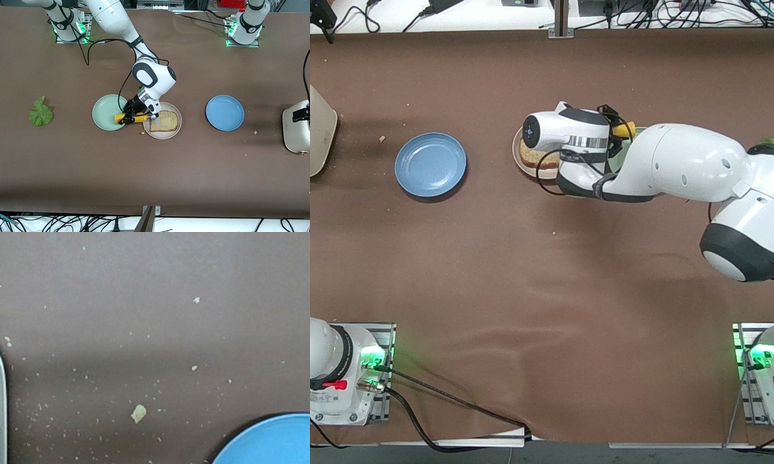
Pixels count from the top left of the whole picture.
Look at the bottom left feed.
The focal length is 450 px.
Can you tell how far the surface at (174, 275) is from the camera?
Looks like 0.466 m.

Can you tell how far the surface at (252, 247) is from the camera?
Looks like 0.469 m.

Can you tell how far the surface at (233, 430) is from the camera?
Looks like 0.491 m.

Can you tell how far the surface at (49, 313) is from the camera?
Looks like 0.461 m.

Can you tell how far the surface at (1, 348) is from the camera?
Looks like 0.460 m.

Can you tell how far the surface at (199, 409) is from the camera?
Looks like 0.485 m.

